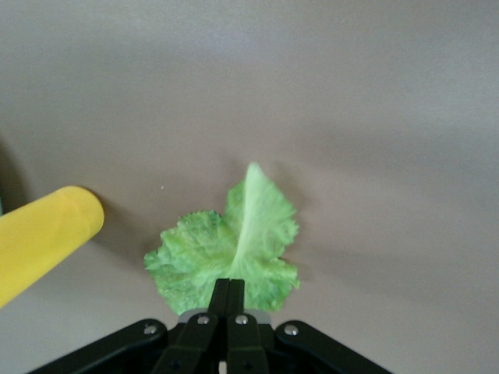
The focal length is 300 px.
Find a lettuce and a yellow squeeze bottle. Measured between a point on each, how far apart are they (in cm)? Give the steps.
Lettuce: pixel (239, 245), depth ≈ 21.4 cm
Yellow squeeze bottle: pixel (40, 233), depth ≈ 19.7 cm
Offset in the image plane ≈ 13.1 cm
Depth offset = 21.4 − 19.7 = 1.7 cm
Total distance = √(offset in the image plane² + depth offset²) = √(13.1² + 1.7²) = 13.2 cm
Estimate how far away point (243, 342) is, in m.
0.10
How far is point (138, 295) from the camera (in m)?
0.29
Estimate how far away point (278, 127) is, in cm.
20.7
